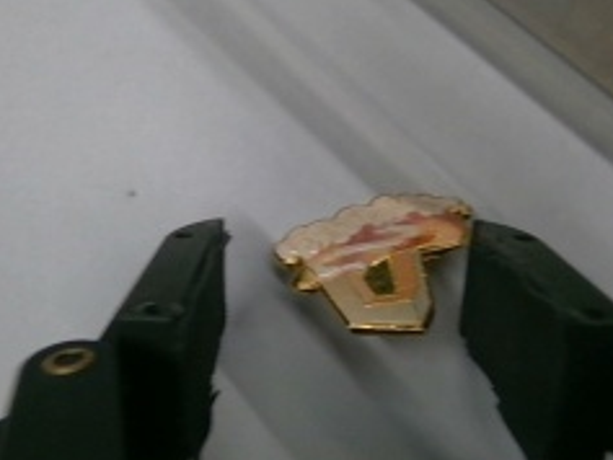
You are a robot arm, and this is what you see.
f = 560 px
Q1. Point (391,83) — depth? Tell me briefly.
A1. About 0.123 m.

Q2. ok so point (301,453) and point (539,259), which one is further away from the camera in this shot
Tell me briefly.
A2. Probably point (301,453).

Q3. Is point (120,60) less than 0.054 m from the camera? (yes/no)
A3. no

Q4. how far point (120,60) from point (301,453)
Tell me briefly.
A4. Looks like 0.093 m.

